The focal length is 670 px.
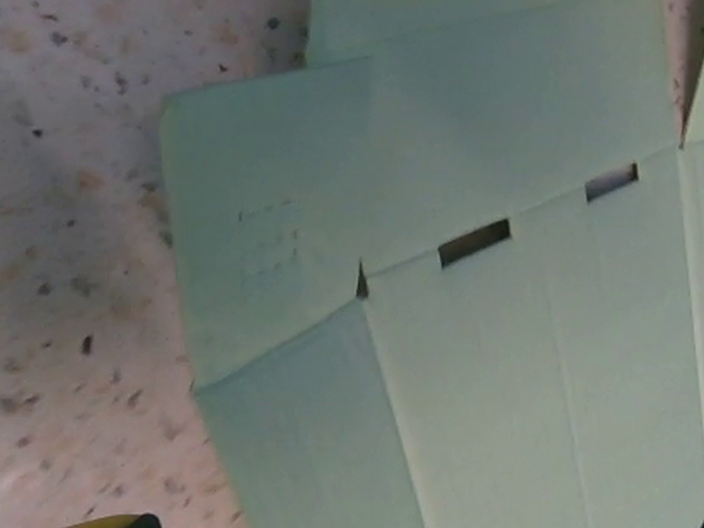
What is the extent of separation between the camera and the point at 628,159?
163 millimetres

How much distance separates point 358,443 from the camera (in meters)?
0.145

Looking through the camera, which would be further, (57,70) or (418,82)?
(418,82)

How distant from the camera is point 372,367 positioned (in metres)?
0.144

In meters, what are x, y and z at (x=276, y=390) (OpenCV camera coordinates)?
(-0.015, 0.026, 0.136)

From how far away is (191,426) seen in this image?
0.429 feet

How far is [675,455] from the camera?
7.39 inches

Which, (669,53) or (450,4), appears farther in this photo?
(669,53)

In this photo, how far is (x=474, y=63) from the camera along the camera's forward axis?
0.142 metres

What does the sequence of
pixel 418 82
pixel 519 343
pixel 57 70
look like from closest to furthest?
1. pixel 57 70
2. pixel 418 82
3. pixel 519 343

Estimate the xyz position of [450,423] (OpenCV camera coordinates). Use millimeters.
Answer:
(23, 38, 154)

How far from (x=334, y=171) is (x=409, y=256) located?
0.025 meters

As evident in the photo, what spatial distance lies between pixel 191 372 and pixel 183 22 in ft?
0.203

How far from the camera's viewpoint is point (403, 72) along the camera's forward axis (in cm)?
13.6

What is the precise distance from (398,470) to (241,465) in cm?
3.7

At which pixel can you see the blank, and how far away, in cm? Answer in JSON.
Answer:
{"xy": [558, 344], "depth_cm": 16.3}

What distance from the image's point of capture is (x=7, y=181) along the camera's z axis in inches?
4.45

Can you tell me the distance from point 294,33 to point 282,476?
0.088m
